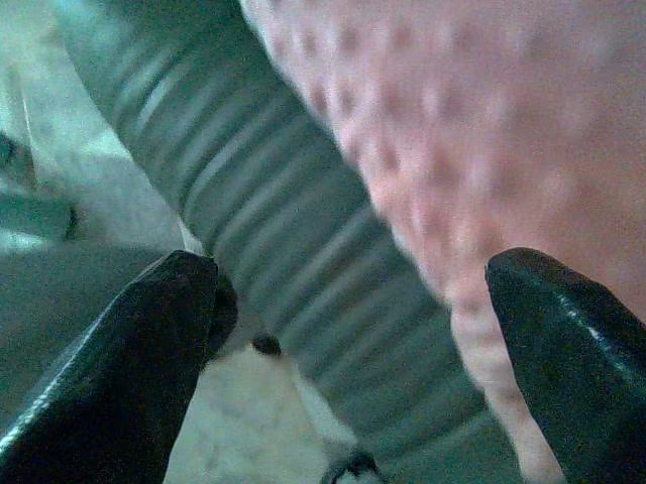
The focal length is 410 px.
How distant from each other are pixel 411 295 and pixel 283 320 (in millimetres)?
64

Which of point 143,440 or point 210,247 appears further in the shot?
point 210,247

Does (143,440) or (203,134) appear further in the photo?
(203,134)

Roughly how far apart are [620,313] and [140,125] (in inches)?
9.12

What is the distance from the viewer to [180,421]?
3.08 inches

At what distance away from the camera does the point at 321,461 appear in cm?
58.9

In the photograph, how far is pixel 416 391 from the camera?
0.548 feet

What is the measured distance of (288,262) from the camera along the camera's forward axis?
186 mm

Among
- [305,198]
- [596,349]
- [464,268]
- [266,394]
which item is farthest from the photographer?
[266,394]

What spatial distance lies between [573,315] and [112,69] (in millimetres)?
257

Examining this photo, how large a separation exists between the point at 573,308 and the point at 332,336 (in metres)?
0.12

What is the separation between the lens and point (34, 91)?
35.15 inches

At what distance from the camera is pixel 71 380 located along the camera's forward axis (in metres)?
0.06

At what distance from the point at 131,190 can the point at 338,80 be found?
76.5 cm

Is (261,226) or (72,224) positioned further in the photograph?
(72,224)

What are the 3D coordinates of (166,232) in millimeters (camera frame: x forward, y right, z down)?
(769, -300, -11)

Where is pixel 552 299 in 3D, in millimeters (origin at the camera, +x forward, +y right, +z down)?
(72, 41, 11)

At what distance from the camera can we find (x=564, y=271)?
3.12 inches

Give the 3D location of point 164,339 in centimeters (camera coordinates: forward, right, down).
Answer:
(7.1, -2.8, 1.8)

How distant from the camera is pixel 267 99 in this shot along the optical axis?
0.20 metres

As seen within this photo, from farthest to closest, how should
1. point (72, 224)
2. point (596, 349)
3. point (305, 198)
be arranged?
point (72, 224) → point (305, 198) → point (596, 349)

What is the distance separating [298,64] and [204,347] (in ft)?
0.44

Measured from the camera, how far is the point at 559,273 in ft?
0.26
